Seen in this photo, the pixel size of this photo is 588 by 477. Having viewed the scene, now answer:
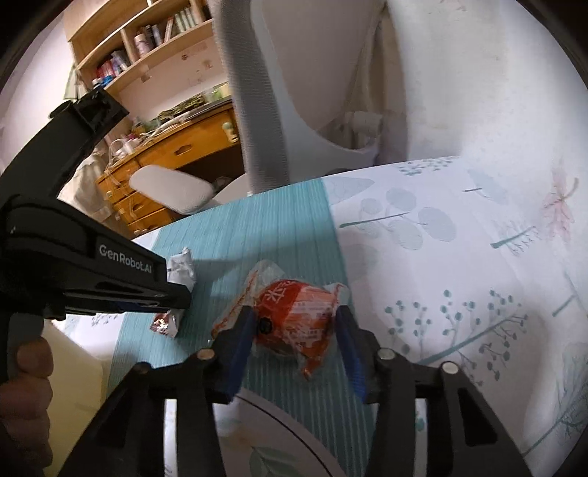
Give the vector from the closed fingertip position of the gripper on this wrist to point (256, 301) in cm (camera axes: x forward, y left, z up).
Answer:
(-0.3, 2.4, 0.8)

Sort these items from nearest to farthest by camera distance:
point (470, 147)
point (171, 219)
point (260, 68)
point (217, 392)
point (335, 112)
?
point (217, 392), point (260, 68), point (470, 147), point (335, 112), point (171, 219)

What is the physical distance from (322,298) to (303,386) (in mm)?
54

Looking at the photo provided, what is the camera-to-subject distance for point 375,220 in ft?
0.617

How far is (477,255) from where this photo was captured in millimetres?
135

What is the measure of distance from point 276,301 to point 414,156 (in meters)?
0.294

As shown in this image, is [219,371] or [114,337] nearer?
[219,371]

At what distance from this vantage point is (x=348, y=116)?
1.134 feet

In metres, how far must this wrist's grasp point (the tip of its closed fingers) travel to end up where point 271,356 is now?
0.033

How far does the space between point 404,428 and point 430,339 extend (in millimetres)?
86

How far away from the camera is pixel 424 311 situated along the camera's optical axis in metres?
0.124

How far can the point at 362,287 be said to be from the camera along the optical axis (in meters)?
0.149

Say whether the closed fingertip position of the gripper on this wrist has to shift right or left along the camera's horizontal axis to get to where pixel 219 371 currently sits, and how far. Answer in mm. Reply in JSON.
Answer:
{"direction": "left", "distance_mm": 29}

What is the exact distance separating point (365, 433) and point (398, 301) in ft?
0.281

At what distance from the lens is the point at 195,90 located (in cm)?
99.2

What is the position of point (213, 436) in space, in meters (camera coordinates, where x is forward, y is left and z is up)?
(0.043, 0.023, -0.051)

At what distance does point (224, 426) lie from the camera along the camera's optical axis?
0.103 m

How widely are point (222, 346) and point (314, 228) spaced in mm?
138

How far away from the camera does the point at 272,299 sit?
120mm

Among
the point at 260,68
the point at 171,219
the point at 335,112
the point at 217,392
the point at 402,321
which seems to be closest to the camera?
the point at 217,392

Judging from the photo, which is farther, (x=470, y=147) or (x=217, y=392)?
(x=470, y=147)

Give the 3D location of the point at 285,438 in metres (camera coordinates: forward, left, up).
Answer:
(0.094, 0.006, -0.104)

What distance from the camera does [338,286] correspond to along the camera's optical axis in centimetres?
14.5

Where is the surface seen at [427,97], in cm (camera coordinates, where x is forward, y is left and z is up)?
(19.3, -16.5, 19.4)

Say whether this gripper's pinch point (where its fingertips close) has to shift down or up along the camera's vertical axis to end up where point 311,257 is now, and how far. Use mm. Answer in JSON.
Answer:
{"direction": "up", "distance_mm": 33}

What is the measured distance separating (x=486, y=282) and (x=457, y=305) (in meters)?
0.035
